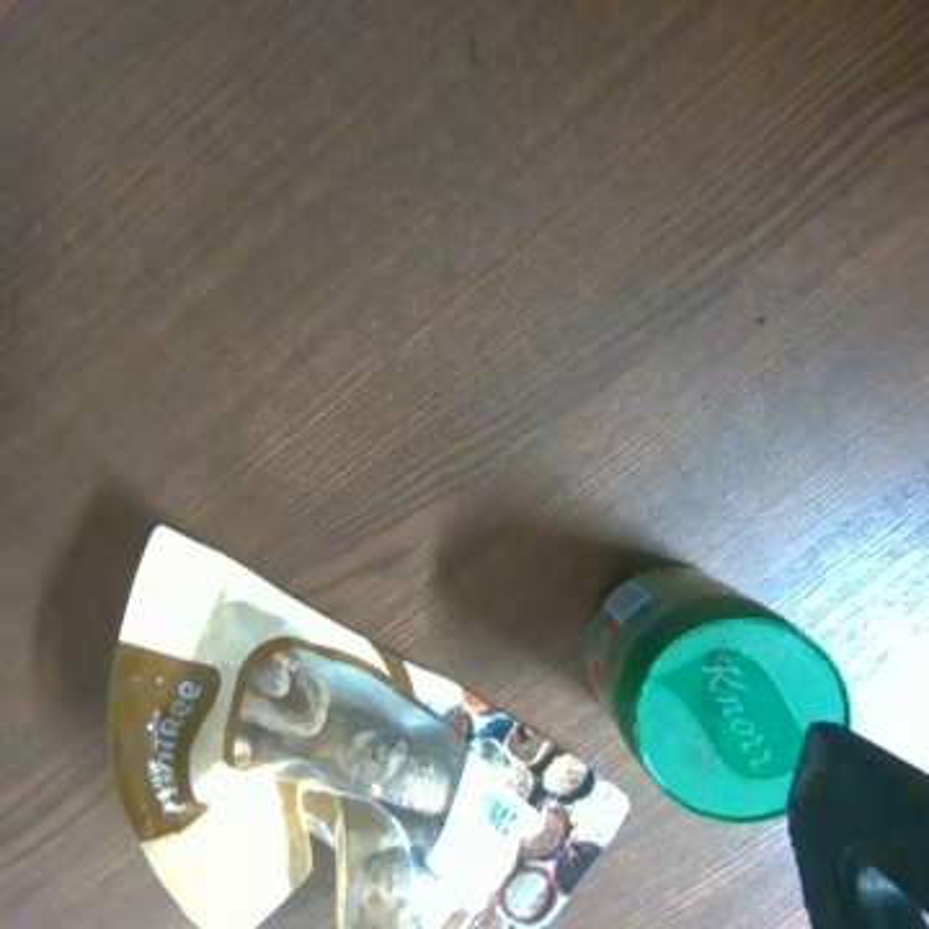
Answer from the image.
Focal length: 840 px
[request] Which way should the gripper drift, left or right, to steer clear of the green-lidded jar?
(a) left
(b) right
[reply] a
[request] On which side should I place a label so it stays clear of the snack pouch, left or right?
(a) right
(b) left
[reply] a
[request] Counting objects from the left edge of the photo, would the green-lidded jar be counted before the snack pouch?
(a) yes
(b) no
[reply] b
